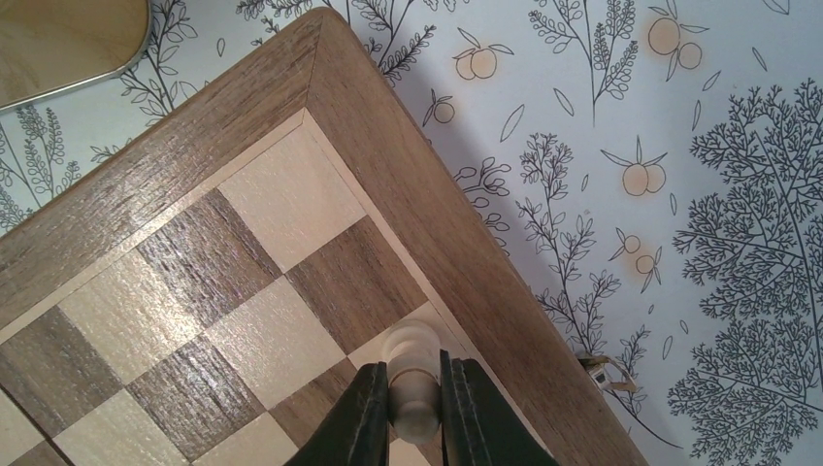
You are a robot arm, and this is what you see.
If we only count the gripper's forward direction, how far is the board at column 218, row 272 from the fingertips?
~0.030m.
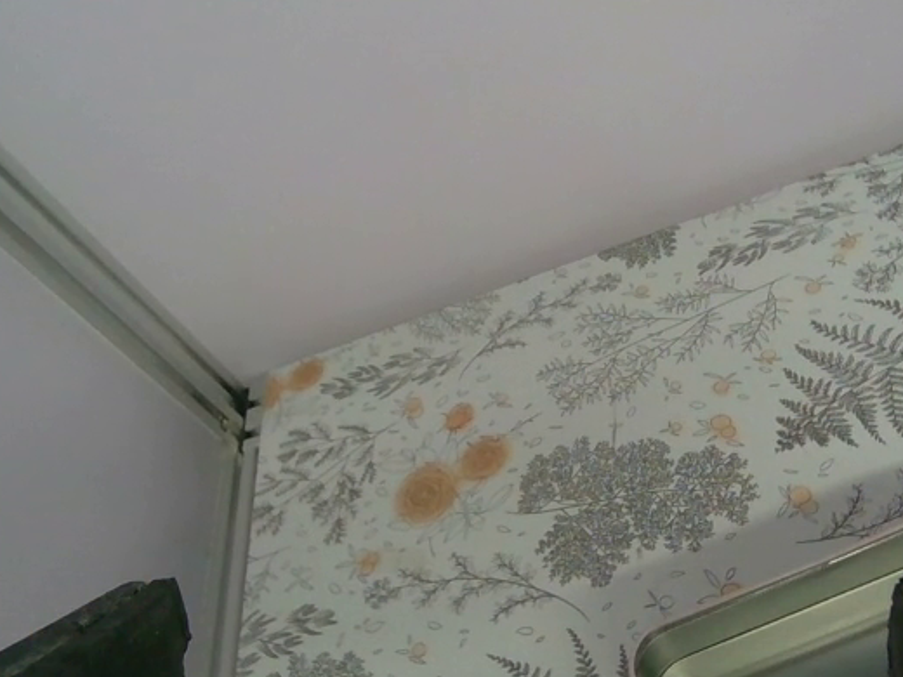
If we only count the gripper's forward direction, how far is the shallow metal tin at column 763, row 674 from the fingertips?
~0.173m.
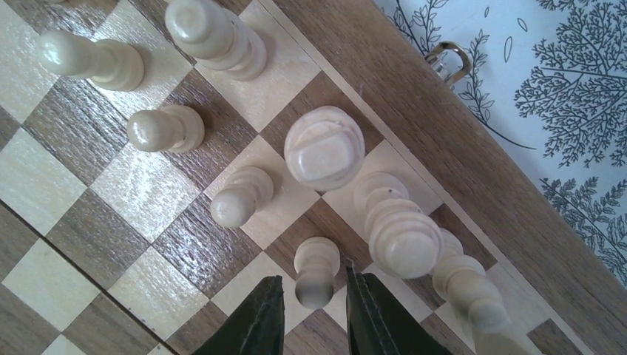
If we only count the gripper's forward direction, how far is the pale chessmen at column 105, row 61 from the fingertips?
~0.023m.
